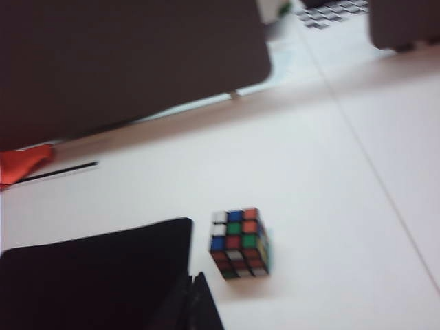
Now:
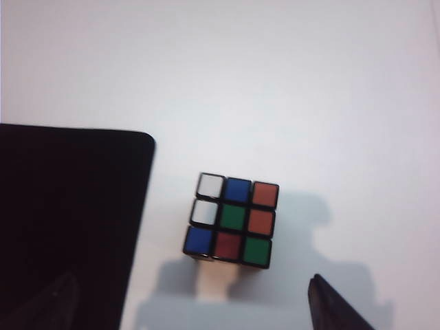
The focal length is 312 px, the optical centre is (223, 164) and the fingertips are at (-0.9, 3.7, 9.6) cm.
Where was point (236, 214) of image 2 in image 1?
[235, 226]
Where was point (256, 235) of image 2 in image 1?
[247, 233]
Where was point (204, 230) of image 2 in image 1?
[219, 238]
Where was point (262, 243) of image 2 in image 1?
[251, 236]
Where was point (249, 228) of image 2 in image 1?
[243, 231]
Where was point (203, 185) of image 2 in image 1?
[216, 217]
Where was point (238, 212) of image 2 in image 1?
[236, 225]
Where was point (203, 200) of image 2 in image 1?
[217, 224]
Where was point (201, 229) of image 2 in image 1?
[217, 238]
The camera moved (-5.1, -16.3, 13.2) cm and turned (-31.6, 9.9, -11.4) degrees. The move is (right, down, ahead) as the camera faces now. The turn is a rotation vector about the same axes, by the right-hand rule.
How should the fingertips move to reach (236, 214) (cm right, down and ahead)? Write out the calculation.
Match in image 1: (235, 226)
Lens distortion: small
With the camera's turn undone = (235, 226) rotated by (31.6, -9.9, 11.4) degrees = (184, 44)
Shift in y = 44 - 214 = -170 px
Pixels from centre = 44 - 164 = -120 px
Depth = (focal length * move down - pixels from centre * move ahead) / shift = (312 * (-16.3) - (-120) * 13.2) / (-170) = (-5085.6 - (-1584)) / (-170) = -3501.6 / (-170) = 20.6 cm
Right of the camera = (x - centre x) * depth / focal length = (236 - 223) * 20.6 / 312 = 0.9 cm
Down from the camera = (y - centre y) * depth / focal length = (214 - 164) * 20.6 / 312 = 3.3 cm
From the fingertips = (right, down, depth) - fingertips = (0.9, 3.3, 20.6) - (-0.9, 3.7, 9.6) = (1.8, -0.4, 11.0) cm
Would the fingertips close on that exact spot? no
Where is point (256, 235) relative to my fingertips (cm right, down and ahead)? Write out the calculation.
Match in image 1: (247, 233)
Lens distortion: small
With the camera's turn undone = (247, 233) rotated by (31.6, -9.9, 11.4) degrees = (195, 54)
Shift in y = 54 - 235 = -181 px
Pixels from centre = 54 - 164 = -110 px
Depth = (focal length * move down - pixels from centre * move ahead) / shift = (312 * (-16.3) - (-110) * 13.2) / (-181) = (-5085.6 - (-1452)) / (-181) = -3633.6 / (-181) = 20.1 cm
Right of the camera = (x - centre x) * depth / focal length = (256 - 223) * 20.1 / 312 = 2.1 cm
Down from the camera = (y - centre y) * depth / focal length = (235 - 164) * 20.1 / 312 = 4.6 cm
From the fingertips = (right, down, depth) - fingertips = (2.1, 4.6, 20.1) - (-0.9, 3.7, 9.6) = (3.0, 0.9, 10.5) cm
Would the fingertips close on that exact spot? no
